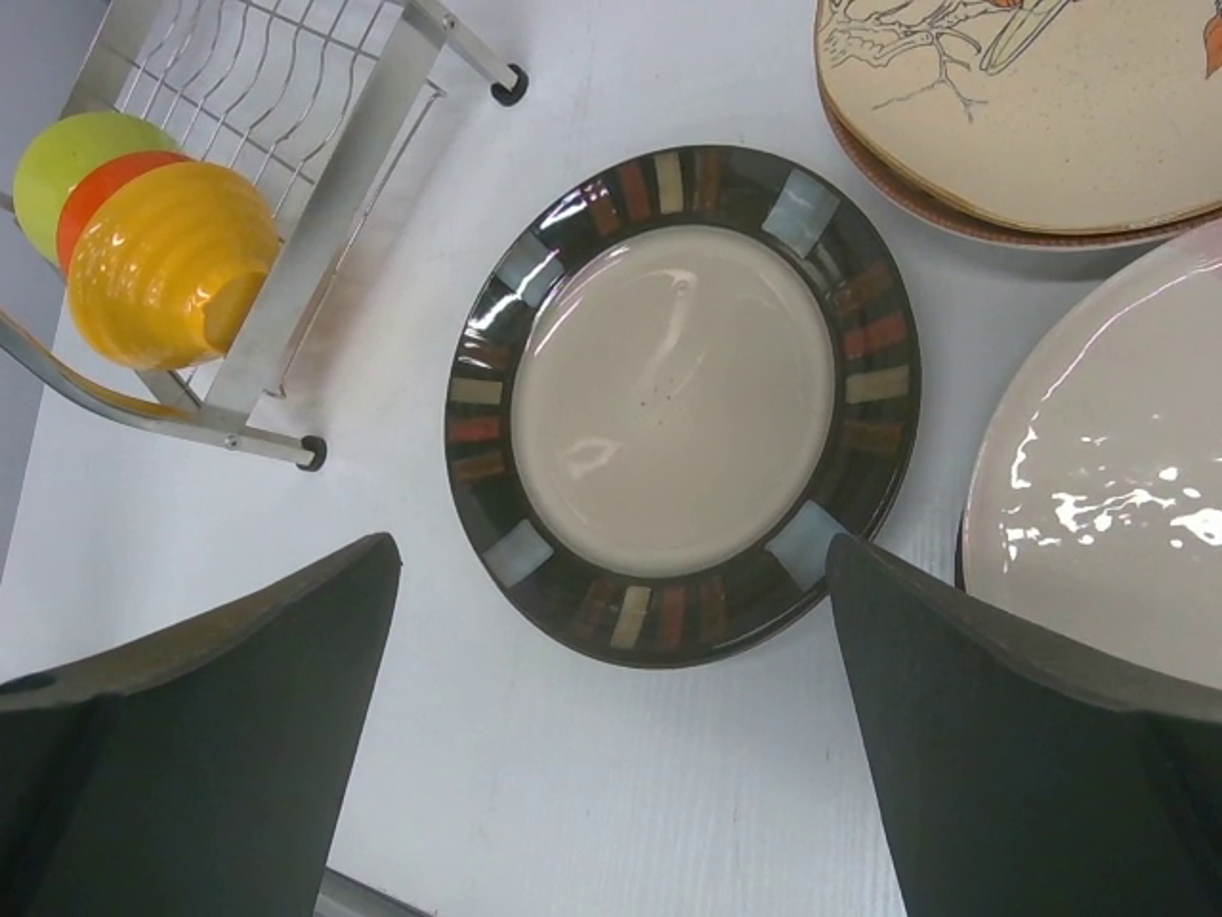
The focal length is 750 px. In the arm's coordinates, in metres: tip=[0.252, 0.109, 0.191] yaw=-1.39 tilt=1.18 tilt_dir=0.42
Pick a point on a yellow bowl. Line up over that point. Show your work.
Yellow bowl: pixel (172, 258)
Where the gripper would land: (808, 597)
Gap right in the picture: about -0.291 m
Gap up in the picture: about 0.176 m
Picture right, in the arm's axes = (cos(yaw), sin(yaw)) = (cos(-1.39), sin(-1.39)) = (0.180, -0.984)
Picture up, in the arm's axes = (-sin(yaw), cos(yaw)) = (0.984, 0.180)
Move = gap right * picture right + gap up * picture up = -0.291 * (0.180, -0.984) + 0.176 * (0.984, 0.180) = (0.121, 0.318) m
Target = tip + move = (0.252, 0.109) + (0.121, 0.318) = (0.373, 0.427) m
Length of the move = sqrt(0.121^2 + 0.318^2) = 0.340 m
Lined up before the move (within 0.02 m)? 0.340 >= 0.02, so no
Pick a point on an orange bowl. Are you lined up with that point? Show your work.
Orange bowl: pixel (96, 190)
Where the gripper would land: (808, 597)
Gap right in the picture: about -0.336 m
Gap up in the picture: about 0.219 m
Picture right, in the arm's axes = (cos(yaw), sin(yaw)) = (cos(-1.39), sin(-1.39)) = (0.180, -0.984)
Picture up, in the arm's axes = (-sin(yaw), cos(yaw)) = (0.984, 0.180)
Move = gap right * picture right + gap up * picture up = -0.336 * (0.180, -0.984) + 0.219 * (0.984, 0.180) = (0.155, 0.370) m
Target = tip + move = (0.252, 0.109) + (0.155, 0.370) = (0.407, 0.479) m
Length of the move = sqrt(0.155^2 + 0.370^2) = 0.401 m
Lined up (within 0.02 m)? 0.401 >= 0.02, so no
